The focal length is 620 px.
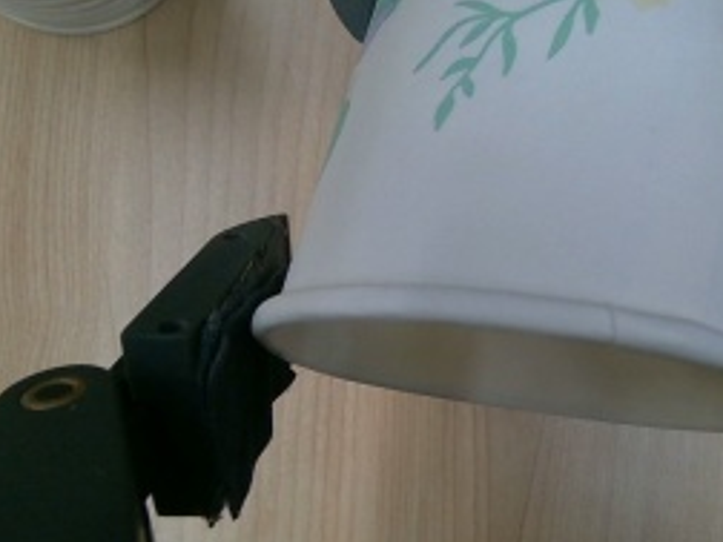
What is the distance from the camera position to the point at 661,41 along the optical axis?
0.192ft

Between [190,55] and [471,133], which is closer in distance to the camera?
[471,133]

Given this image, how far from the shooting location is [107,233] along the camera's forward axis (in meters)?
0.201

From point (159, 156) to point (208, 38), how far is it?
0.040 metres

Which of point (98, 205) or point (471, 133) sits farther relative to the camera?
point (98, 205)

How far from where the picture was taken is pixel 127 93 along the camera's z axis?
0.659 feet

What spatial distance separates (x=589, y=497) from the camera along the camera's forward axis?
197 millimetres

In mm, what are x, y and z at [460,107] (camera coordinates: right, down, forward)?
(10, -16, 61)

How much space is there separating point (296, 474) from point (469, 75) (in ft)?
0.538

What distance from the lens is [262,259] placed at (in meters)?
0.089

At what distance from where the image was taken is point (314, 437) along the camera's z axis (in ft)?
0.655

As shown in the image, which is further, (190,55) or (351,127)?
(190,55)

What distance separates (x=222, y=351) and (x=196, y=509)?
2.0 cm

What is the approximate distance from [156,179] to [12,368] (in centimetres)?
7.1

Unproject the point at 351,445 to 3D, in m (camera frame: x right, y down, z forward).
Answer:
(-0.002, 0.055, 0.199)

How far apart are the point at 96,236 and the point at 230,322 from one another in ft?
0.460

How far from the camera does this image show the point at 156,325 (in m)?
0.073

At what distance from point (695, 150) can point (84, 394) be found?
68 millimetres

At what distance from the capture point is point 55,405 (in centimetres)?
7.1

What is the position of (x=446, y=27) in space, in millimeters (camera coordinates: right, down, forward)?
(9, -26, 65)

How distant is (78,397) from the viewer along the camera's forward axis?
0.071 meters
